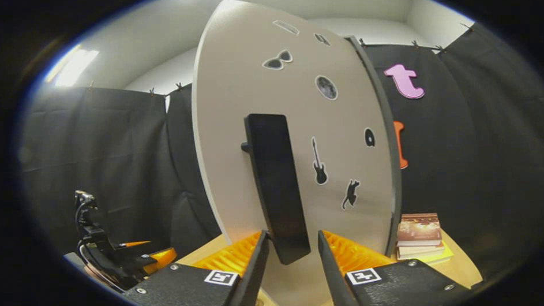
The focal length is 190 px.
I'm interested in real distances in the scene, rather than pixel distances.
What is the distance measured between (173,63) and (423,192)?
123.90 inches

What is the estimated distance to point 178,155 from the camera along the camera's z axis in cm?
117.6

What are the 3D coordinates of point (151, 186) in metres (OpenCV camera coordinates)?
(-0.841, 0.241, 1.048)

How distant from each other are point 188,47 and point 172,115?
1599 millimetres

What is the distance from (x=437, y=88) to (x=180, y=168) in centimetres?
180.3

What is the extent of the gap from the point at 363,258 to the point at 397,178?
348 millimetres

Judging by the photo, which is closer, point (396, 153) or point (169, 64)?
point (396, 153)

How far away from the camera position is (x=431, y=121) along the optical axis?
743mm

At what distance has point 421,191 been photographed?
2.516 ft

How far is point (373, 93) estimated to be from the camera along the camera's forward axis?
348 mm

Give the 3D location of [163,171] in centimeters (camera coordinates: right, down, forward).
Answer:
(-73.5, 13.0, 107.5)

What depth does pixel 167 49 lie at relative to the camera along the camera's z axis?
6.014 feet

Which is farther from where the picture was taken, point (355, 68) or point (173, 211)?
point (173, 211)

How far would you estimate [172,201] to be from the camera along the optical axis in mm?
1077

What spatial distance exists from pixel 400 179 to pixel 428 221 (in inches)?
18.57

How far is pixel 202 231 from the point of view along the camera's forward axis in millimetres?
1116

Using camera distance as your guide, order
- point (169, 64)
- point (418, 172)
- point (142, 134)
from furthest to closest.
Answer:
point (169, 64)
point (142, 134)
point (418, 172)

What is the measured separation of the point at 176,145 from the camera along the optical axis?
1181 mm

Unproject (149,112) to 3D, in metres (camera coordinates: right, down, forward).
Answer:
(-0.854, -0.327, 1.031)

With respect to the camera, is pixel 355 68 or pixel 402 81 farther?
pixel 402 81

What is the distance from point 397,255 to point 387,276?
0.653 m

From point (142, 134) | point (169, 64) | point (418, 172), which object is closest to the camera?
point (418, 172)

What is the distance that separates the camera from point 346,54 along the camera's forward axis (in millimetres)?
316
